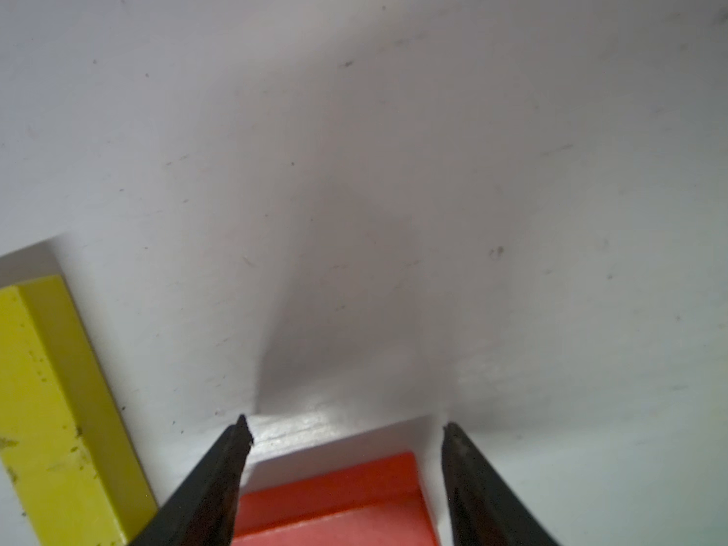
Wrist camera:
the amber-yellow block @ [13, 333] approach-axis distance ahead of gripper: 0.7 centimetres.
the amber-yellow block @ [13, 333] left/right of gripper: Left.
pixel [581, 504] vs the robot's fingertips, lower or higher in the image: Lower.
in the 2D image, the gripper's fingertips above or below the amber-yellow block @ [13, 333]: Below.
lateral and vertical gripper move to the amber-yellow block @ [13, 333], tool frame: Left: 8.8 centimetres; up: 3.0 centimetres.
